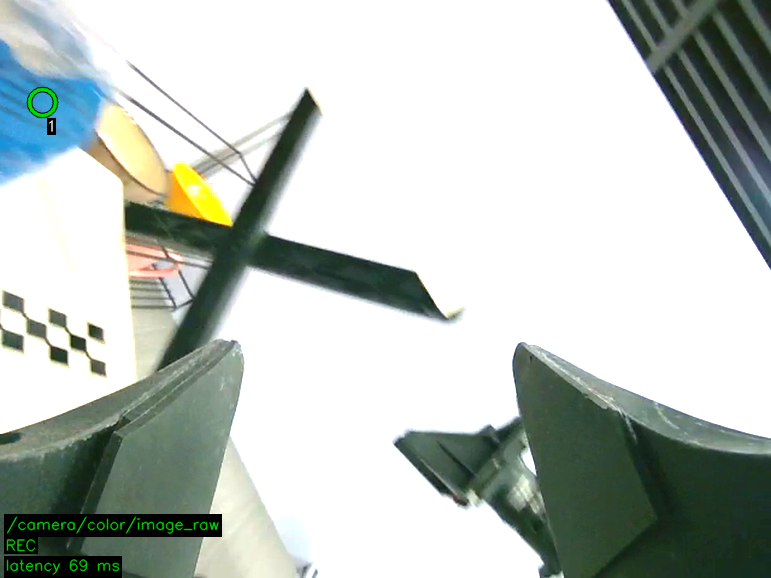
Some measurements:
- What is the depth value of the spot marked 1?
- 14.0 cm.
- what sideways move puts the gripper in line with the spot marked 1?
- Left by 9.9 cm.
